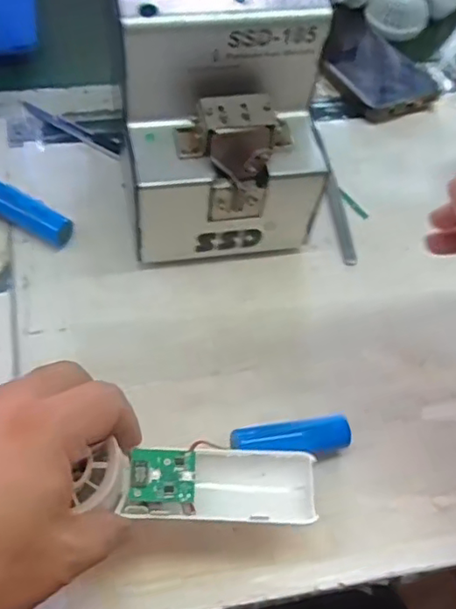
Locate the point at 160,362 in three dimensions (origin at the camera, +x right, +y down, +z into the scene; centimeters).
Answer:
(-4.5, 3.9, 38.4)

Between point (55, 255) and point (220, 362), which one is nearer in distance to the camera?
point (220, 362)

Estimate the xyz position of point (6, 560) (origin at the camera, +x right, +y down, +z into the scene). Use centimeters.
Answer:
(-8.4, 9.6, 20.5)

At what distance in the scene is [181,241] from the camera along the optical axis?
0.417 metres

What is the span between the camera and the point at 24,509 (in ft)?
0.698

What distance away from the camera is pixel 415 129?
0.553 meters

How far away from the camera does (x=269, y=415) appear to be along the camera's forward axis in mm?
368

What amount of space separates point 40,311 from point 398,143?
13.58 inches

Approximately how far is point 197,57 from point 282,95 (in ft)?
0.223

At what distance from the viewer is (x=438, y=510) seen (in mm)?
350

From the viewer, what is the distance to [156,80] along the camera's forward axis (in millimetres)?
375

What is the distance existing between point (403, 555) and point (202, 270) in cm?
23.4

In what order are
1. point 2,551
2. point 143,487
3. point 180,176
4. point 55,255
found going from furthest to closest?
point 55,255 → point 180,176 → point 143,487 → point 2,551

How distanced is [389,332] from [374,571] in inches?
6.46

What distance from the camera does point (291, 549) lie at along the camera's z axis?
326mm

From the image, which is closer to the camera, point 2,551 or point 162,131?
point 2,551

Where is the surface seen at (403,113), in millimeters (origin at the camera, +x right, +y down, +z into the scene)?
(152, -163, 549)

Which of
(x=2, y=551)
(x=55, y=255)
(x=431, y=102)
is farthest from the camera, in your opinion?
(x=431, y=102)

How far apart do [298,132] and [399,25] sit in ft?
1.001

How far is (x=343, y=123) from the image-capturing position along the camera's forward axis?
0.538m

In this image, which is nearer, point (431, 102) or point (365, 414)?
point (365, 414)

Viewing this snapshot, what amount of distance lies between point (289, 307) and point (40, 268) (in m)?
0.181

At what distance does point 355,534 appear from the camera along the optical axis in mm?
333
